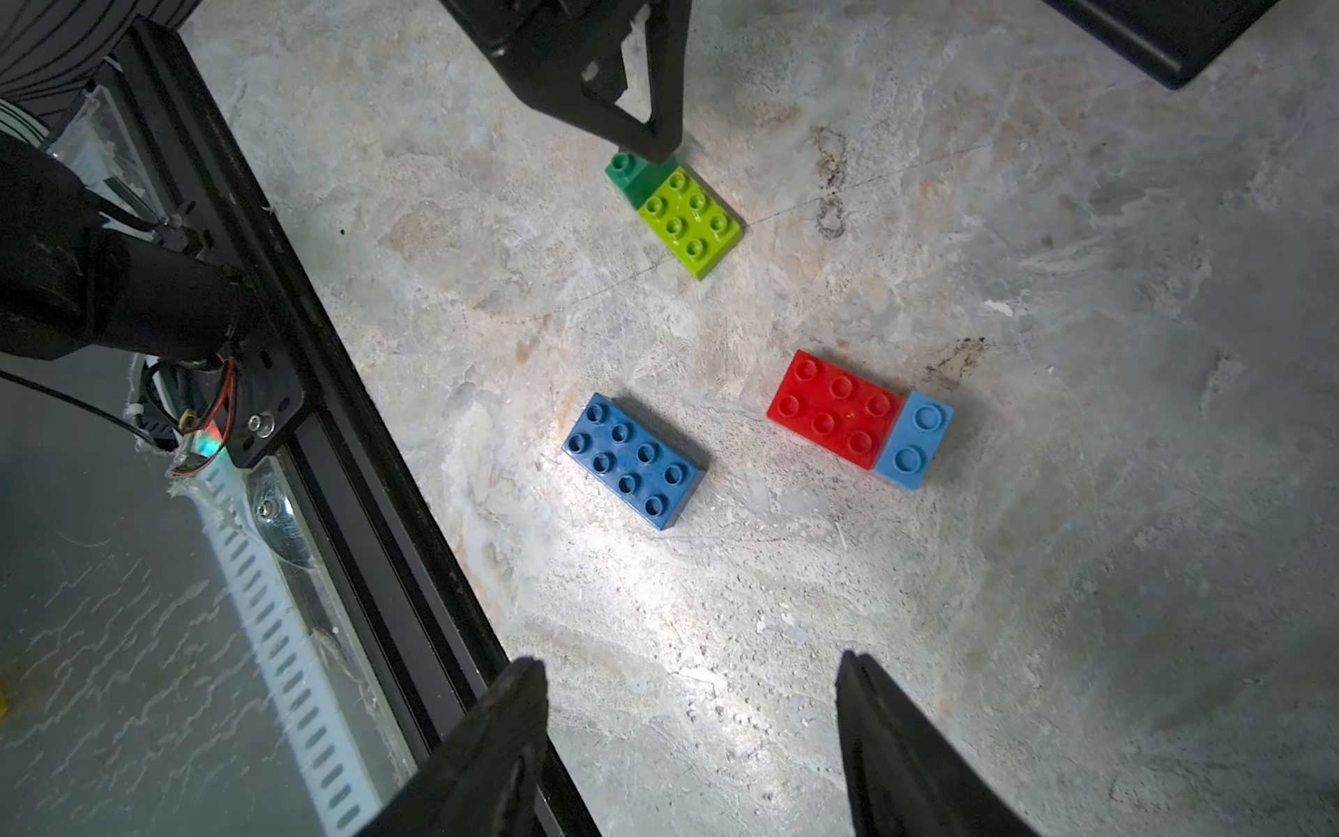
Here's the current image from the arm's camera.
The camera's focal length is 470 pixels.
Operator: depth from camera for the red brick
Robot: about 19.5 cm
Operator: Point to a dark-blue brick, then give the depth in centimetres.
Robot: x=632, y=460, 21.5 cm
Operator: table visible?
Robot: yes
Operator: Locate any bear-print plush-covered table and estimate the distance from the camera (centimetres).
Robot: no bear-print plush-covered table in this image
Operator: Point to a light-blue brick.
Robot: x=914, y=439
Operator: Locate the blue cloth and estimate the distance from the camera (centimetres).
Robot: no blue cloth visible
